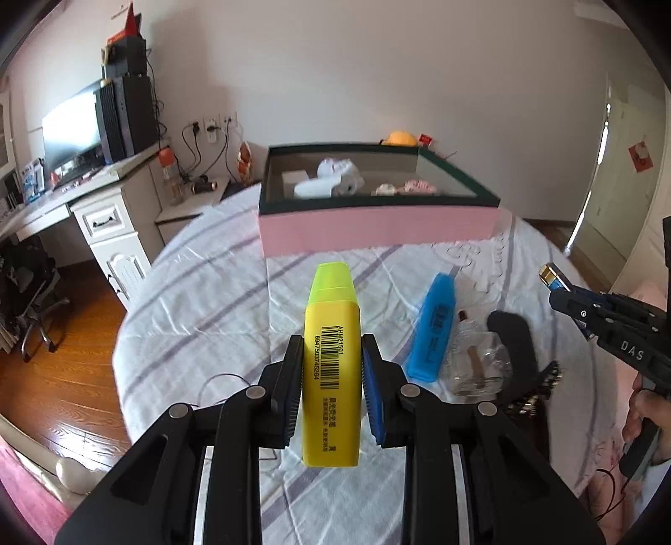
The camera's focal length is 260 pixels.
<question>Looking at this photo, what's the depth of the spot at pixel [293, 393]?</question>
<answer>8.2cm</answer>
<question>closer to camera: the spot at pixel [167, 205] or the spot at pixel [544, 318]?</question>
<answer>the spot at pixel [544, 318]</answer>
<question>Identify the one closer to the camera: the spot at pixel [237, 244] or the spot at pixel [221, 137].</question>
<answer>the spot at pixel [237, 244]</answer>
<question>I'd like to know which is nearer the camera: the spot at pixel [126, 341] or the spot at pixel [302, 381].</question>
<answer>the spot at pixel [302, 381]</answer>
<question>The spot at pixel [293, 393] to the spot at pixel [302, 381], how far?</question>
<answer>1.8cm</answer>
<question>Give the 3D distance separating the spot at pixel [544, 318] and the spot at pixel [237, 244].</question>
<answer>32.8cm</answer>
